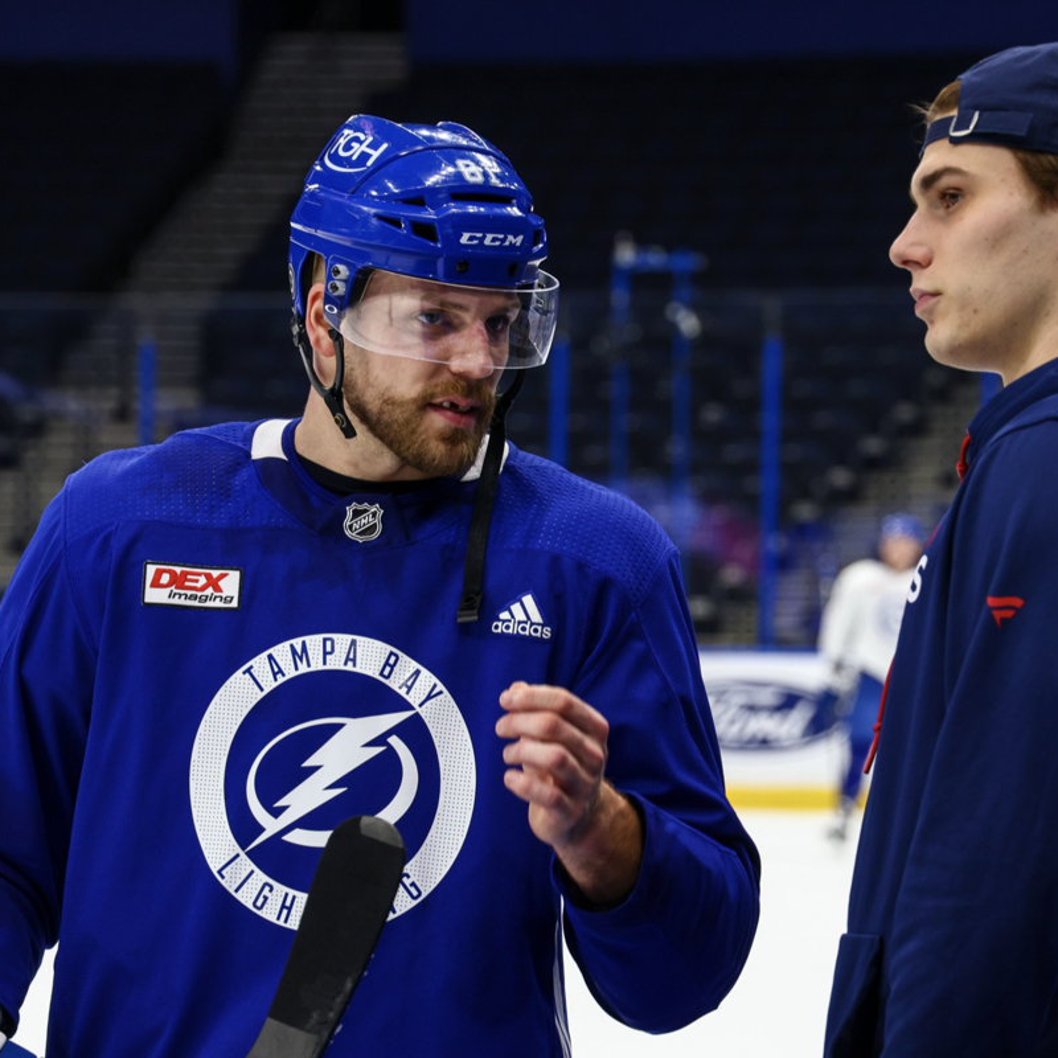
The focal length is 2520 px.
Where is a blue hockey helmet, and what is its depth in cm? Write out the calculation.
Pixel: (419, 240)
Edge pixels: (306, 185), (556, 306)
Size in pixels = sqrt((556 - 306)**2 + (306 - 185)**2) = 278 px
Physical size ~ 22.4 cm
Depth = focal length * physical size / size in pixels = 2520 * 22.4 / 278 = 203.1 cm
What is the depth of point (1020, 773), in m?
1.65
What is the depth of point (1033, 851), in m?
1.65
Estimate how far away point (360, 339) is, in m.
2.02
